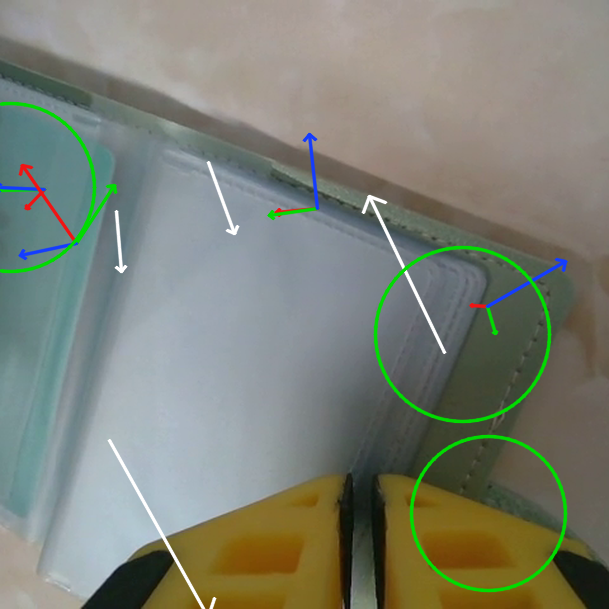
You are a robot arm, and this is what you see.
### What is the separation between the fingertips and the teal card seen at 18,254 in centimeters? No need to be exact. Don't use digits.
nine centimetres

